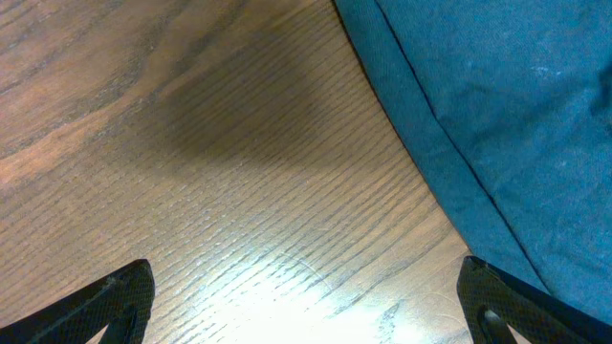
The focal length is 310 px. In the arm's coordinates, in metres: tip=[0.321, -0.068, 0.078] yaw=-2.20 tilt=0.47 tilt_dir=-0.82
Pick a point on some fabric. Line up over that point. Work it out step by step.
Fabric: pixel (490, 70)
Where the gripper would land: (288, 235)
Gap right in the image ≈ 0.116 m
Gap up in the image ≈ 0.098 m
Image right, in the arm's axes = (cos(yaw), sin(yaw)) = (cos(-2.20), sin(-2.20)) = (-0.589, -0.808)
Image up, in the arm's axes = (-sin(yaw), cos(yaw)) = (0.808, -0.589)
Move = gap right · image right + gap up · image up = 0.116 · (-0.589, -0.808) + 0.098 · (0.808, -0.589) = (0.011, -0.151) m
Goal = tip + move = (0.321, -0.068) + (0.011, -0.151) = (0.332, -0.219) m
Distance to move = √(0.011² + (-0.151)²) = 0.151 m
Lined up already (within 0.02 m)? 0.151 ≥ 0.02, so no
